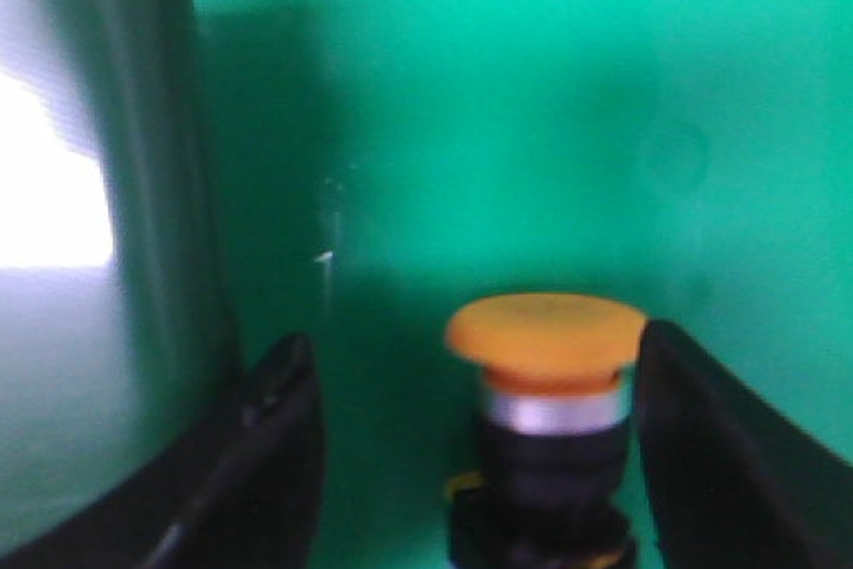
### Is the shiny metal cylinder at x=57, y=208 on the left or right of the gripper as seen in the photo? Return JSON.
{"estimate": "left"}

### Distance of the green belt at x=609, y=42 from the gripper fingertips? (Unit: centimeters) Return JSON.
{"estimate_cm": 7.7}

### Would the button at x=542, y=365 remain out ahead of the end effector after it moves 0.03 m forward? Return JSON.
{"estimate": false}

